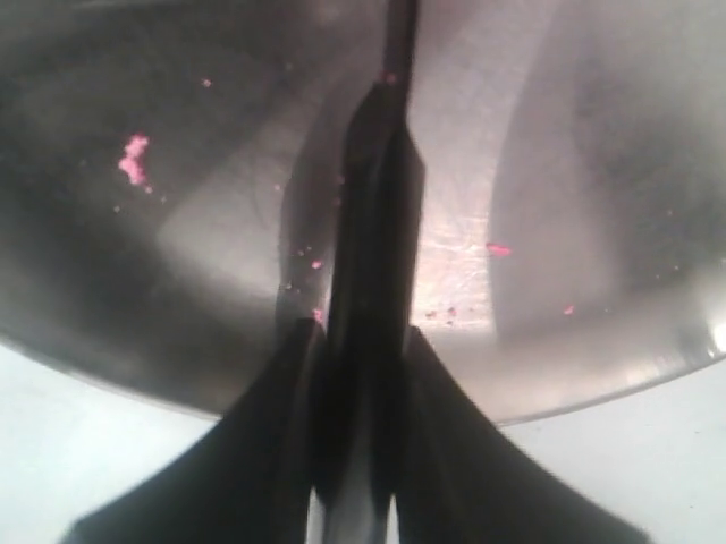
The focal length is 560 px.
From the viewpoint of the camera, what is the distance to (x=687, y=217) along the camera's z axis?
144 mm

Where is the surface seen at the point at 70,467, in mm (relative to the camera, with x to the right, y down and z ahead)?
(-75, 57, 145)

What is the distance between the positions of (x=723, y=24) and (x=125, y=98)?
11.6 cm

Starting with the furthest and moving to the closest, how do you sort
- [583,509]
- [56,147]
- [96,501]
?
[96,501] > [56,147] > [583,509]

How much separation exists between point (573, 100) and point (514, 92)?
0.046 ft

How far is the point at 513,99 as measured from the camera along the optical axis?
11.3cm

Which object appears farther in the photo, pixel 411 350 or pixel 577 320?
pixel 577 320

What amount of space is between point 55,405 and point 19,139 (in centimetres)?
6.7

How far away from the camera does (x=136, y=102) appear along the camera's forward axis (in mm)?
97

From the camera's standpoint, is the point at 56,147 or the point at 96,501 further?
the point at 96,501

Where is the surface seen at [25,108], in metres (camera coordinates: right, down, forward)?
(-0.055, -0.023, 0.093)

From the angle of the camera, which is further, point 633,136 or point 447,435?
point 633,136

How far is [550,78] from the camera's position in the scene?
4.42 inches

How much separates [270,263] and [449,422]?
5.6 centimetres

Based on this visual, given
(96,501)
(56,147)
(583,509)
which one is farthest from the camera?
(96,501)

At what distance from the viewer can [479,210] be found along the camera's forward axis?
5.05 inches

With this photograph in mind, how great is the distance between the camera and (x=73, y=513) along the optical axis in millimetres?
157

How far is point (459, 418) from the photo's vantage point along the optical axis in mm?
83

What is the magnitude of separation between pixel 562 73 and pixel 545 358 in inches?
3.41

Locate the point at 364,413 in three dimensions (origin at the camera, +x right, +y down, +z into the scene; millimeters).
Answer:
(1, 32, 108)

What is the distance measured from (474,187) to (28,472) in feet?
0.431

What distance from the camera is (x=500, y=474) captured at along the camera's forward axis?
0.228ft

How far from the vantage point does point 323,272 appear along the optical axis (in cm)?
12.5
